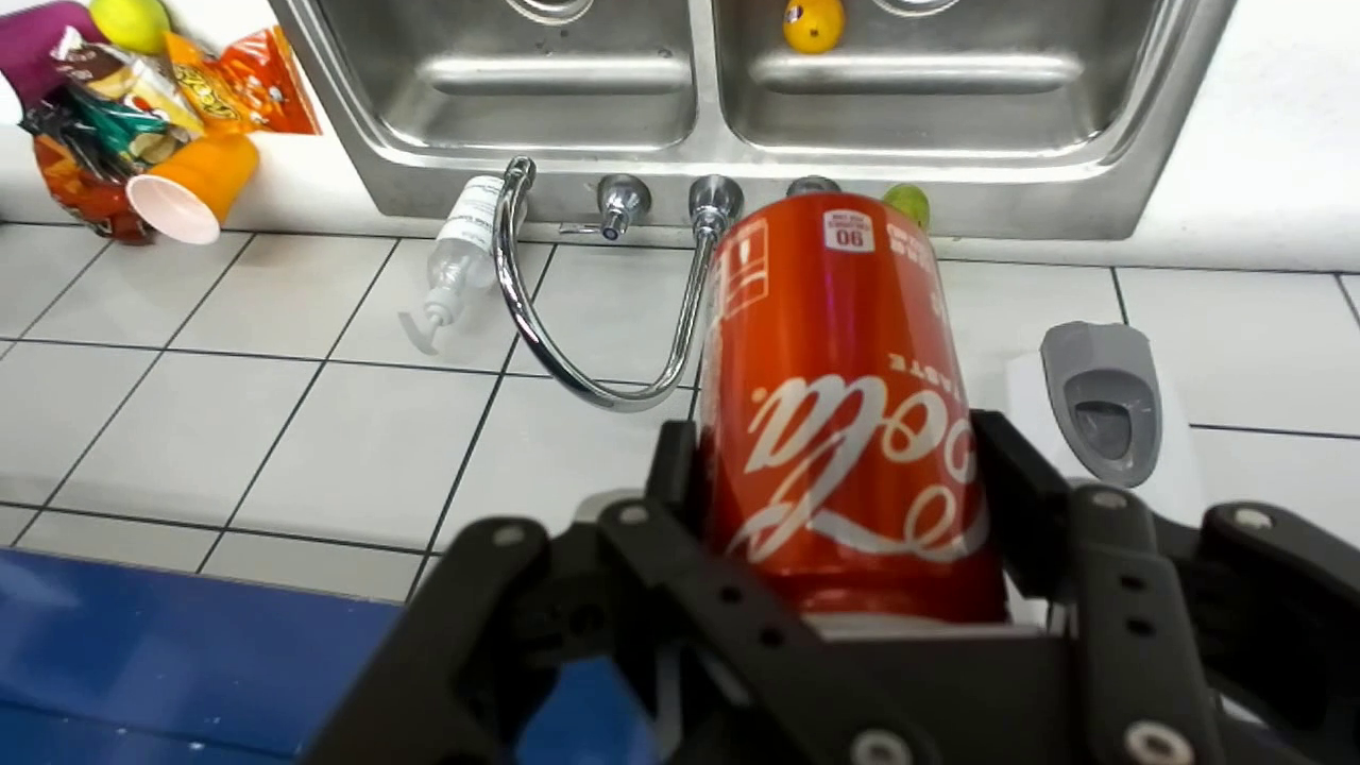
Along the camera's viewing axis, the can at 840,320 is 15 cm out.
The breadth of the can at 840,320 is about 5 cm.
